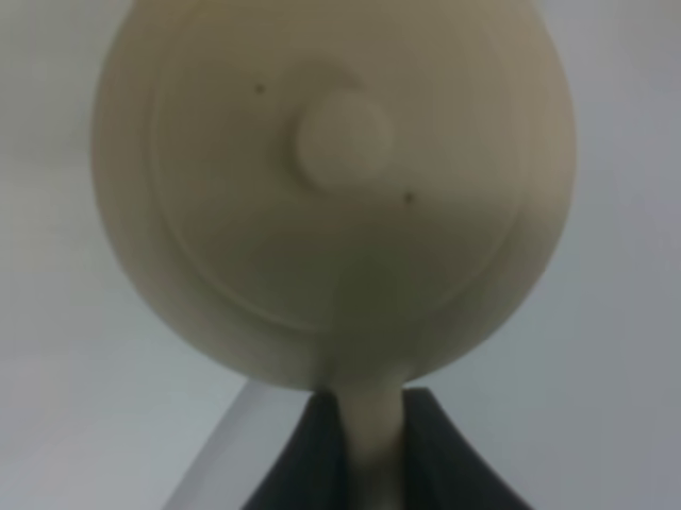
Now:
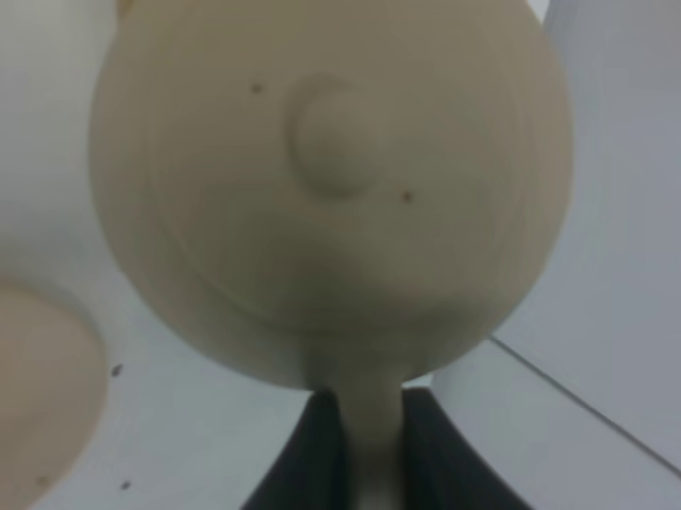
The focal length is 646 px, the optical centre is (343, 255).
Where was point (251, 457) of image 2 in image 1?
[46, 398]
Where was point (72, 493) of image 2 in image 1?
out of view
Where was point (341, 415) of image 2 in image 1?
on the gripper
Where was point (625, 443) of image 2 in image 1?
hidden
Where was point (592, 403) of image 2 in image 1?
hidden
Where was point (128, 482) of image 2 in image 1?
out of view
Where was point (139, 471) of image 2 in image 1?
out of view
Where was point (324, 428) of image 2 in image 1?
on the gripper
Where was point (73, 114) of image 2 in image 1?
out of view
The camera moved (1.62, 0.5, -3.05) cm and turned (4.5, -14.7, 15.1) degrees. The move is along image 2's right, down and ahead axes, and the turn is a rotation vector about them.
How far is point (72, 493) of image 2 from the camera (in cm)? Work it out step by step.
Same point in image 1: out of view, so can't triangulate
Depth by eye ≈ 27.2 cm
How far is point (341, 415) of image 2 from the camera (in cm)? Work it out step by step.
Same point in image 1: it moves with the camera, so can't triangulate
Depth by eye ≈ 10.5 cm
